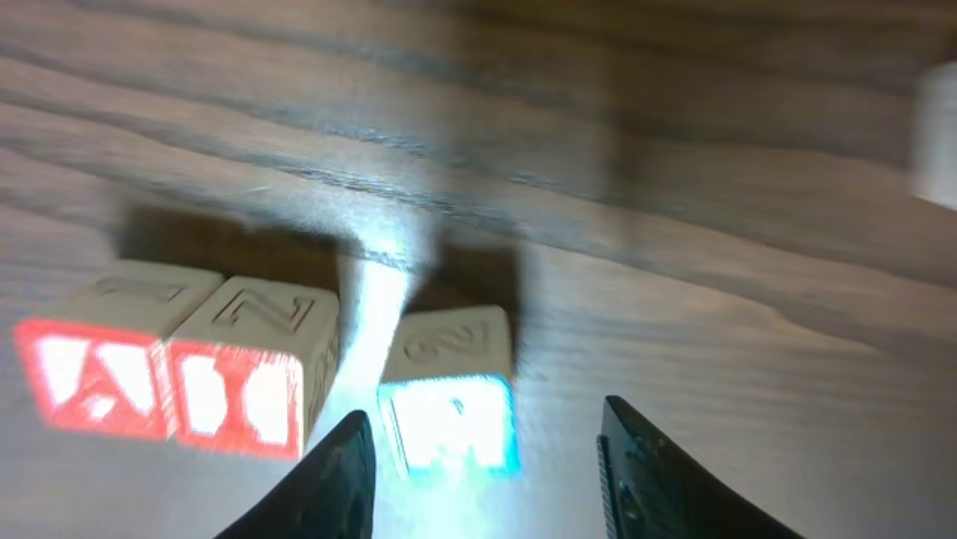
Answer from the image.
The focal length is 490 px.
L/R offset to the block at column 91, row 349 from the tips (centimetres)? left: 8.2 cm
How far are the pincers' tips from the cube at column 446, row 406 (centimetres)? 1.4 cm
How far does the arm still need to advance before the fingertips are even with the block at column 91, row 349 (centimetres)? 1.4 cm
In the gripper frame, what's the up/down move from the current aim to the block at column 91, row 349 (centimetres)? up: 1.2 cm
